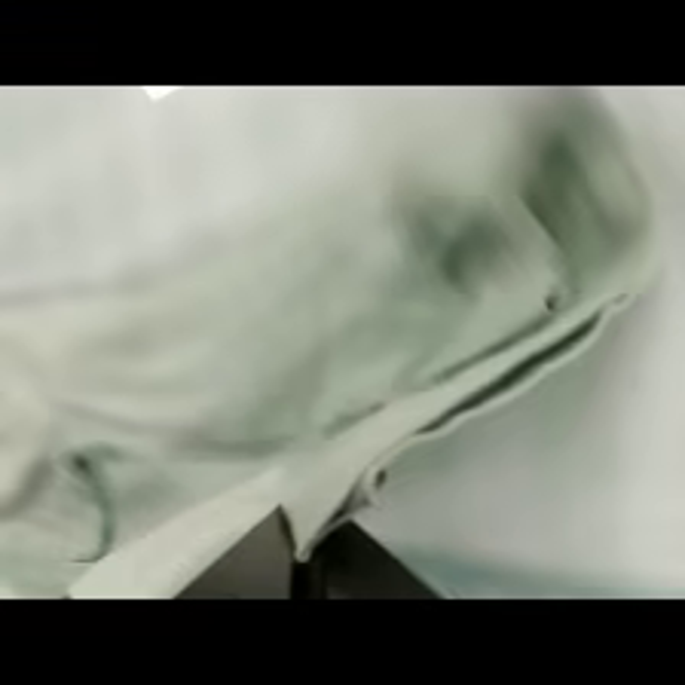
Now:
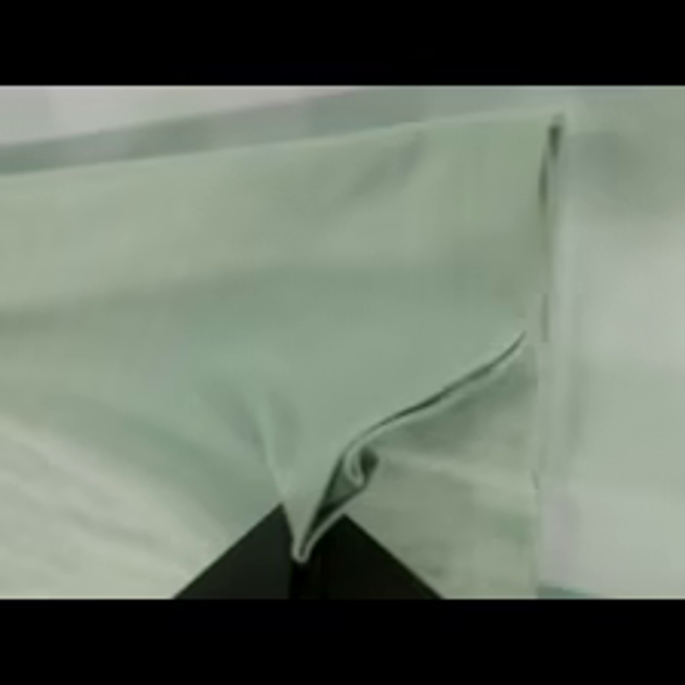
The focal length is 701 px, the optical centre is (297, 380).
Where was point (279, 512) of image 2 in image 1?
on the gripper
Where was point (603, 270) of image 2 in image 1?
out of view
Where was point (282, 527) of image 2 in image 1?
on the gripper
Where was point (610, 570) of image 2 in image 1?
out of view
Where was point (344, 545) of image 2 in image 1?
on the gripper
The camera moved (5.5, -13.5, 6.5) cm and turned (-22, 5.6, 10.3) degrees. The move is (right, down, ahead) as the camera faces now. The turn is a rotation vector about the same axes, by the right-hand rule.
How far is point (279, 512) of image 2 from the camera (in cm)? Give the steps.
Match in image 1: it moves with the camera, so can't triangulate
Depth by eye: about 18.0 cm
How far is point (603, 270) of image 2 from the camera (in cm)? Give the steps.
Match in image 1: out of view, so can't triangulate
Depth by eye: about 19.7 cm
